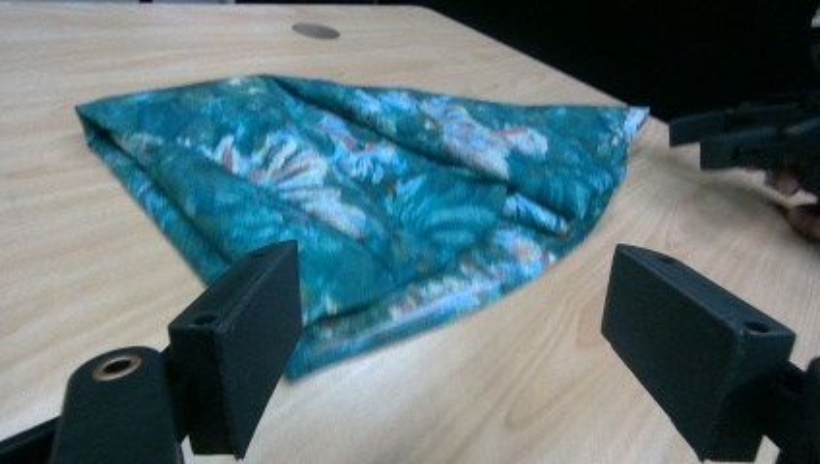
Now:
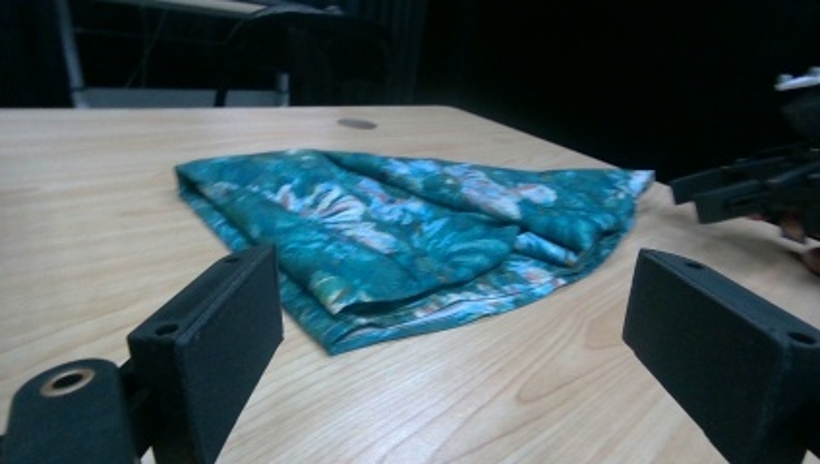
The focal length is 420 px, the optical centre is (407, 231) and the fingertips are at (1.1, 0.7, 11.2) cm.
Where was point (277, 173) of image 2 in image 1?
[216, 117]
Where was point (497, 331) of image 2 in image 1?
[483, 331]
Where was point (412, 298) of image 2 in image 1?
[387, 293]
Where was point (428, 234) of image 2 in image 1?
[403, 198]
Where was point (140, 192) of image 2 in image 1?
[34, 138]
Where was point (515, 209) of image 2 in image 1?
[503, 167]
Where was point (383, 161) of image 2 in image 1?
[349, 93]
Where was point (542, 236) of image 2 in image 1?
[532, 199]
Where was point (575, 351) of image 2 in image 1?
[566, 352]
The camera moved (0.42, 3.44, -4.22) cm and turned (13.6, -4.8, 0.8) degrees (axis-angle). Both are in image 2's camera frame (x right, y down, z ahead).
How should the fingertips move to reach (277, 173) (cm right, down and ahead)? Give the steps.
Match in image 1: (216, 117)
Lens distortion: small
Without the rotation = (216, 117) rotated by (-13.6, 4.8, -0.8) degrees = (262, 224)
Disparity in y = 224 - 173 = 51 px
Pixels from centre = 224 - 231 = -7 px
Depth = (focal length × move down - pixels from centre × move ahead) / disparity = (420 × 3.44 - (-7) × (-4.22)) / 51 = (1444.8 - 29.54) / 51 = 1415.26 / 51 = 27.8 cm
Right of the camera = (x - centre x) × depth / focal length = (277 - 407) × 27.8 / 420 = -8.6 cm
Down from the camera = (y - centre y) × depth / focal length = (173 - 231) × 27.8 / 420 = -3.8 cm
From the fingertips = (right, down, depth) - fingertips = (-8.6, -3.8, 27.8) - (1.1, 0.7, 11.2) = (-9.7, -4.5, 16.6) cm
Between the fingers? no
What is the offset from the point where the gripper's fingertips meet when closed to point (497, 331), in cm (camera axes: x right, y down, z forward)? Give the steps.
Match in image 1: (483, 331)
Lens distortion: small
Without the rotation = (483, 331) rotated by (-13.6, 4.8, -0.8) degrees = (531, 447)
Disparity in y = 447 - 331 = 116 px
Pixels from centre = 447 - 231 = 216 px
Depth = (focal length × move down - pixels from centre × move ahead) / disparity = (420 × 3.44 - 216 × (-4.22)) / 116 = (1444.8 - (-911.52)) / 116 = 2356.32 / 116 = 20.3 cm
Right of the camera = (x - centre x) × depth / focal length = (497 - 407) × 20.3 / 420 = 4.3 cm
Down from the camera = (y - centre y) × depth / focal length = (331 - 231) × 20.3 / 420 = 4.8 cm
From the fingertips = (right, down, depth) - fingertips = (4.3, 4.8, 20.3) - (1.1, 0.7, 11.2) = (3.2, 4.1, 9.1) cm
Between the fingers? no
